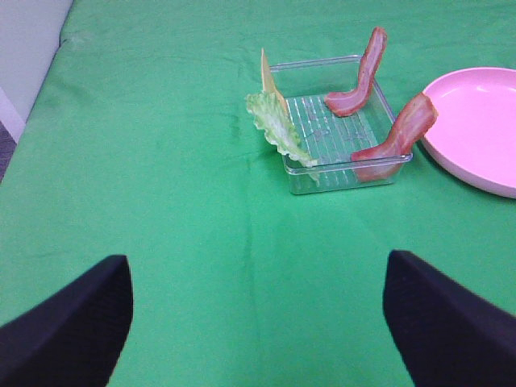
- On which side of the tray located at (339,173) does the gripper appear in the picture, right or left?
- Left
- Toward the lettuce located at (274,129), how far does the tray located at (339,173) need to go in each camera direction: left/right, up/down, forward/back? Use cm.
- Left: 7.0 cm, up: 4.7 cm, back: 0.8 cm
